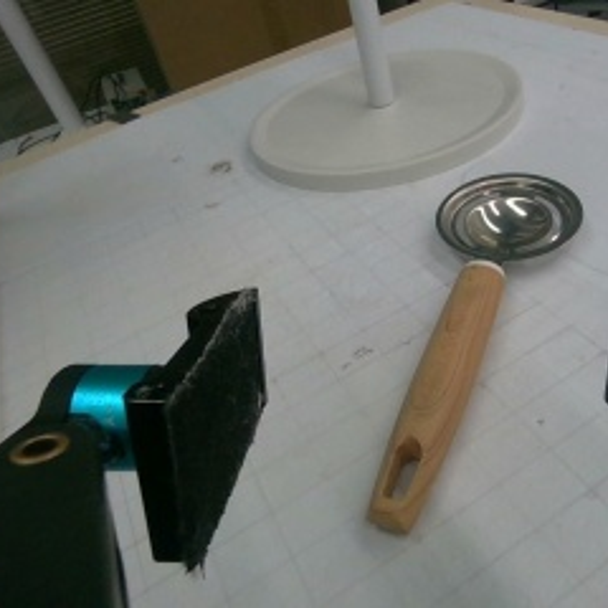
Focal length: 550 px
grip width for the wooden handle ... 2.0 centimeters
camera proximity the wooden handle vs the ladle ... The wooden handle
